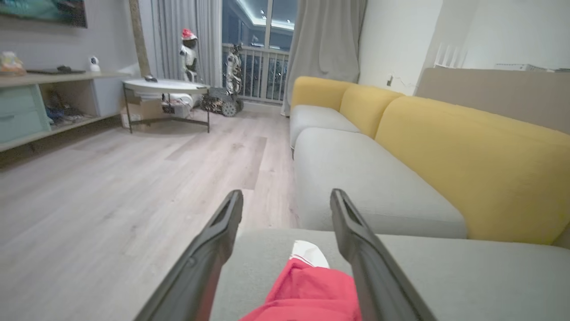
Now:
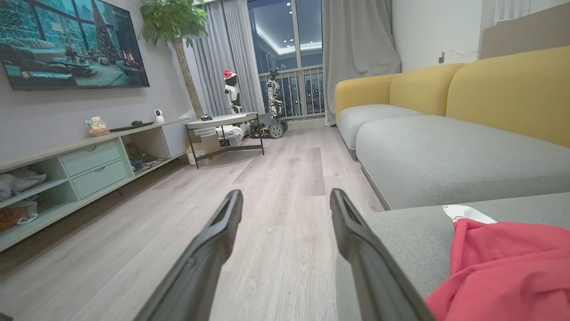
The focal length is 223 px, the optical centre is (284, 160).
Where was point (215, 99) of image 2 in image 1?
[168, 56]
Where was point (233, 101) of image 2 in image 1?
[188, 66]
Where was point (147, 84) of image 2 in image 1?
[84, 25]
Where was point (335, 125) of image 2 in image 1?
[288, 117]
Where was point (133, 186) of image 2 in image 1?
[49, 141]
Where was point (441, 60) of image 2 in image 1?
[388, 83]
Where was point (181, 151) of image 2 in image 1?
[113, 110]
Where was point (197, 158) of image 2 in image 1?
[131, 121]
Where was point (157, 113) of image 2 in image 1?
[93, 61]
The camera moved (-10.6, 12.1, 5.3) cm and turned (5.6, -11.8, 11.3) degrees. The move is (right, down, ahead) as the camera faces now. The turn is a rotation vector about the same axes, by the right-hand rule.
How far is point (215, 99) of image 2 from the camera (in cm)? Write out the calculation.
Same point in image 1: (168, 56)
Lens distortion: small
Corrected for the turn = (168, 56) rotated by (-5.6, 11.8, -11.3) degrees = (210, 106)
Parallax in y = 106 - 99 = 7 px, too small to triangulate
Depth by eye ≈ 353.0 cm
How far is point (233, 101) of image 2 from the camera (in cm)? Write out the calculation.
Same point in image 1: (188, 66)
Lens distortion: small
Corrected for the turn = (188, 66) rotated by (-5.6, 11.8, -11.3) degrees = (228, 110)
Parallax in y = 110 - 101 = 9 px, too small to triangulate
Depth by eye ≈ 334.5 cm
